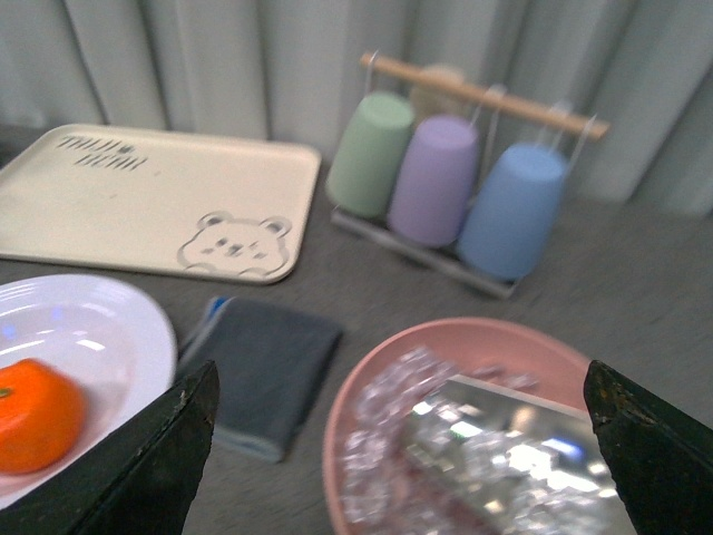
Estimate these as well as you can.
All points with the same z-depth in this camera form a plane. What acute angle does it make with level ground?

47 deg

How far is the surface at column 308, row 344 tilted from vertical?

82 deg

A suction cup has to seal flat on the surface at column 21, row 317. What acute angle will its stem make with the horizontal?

49 deg

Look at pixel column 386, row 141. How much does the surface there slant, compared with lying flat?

83 deg

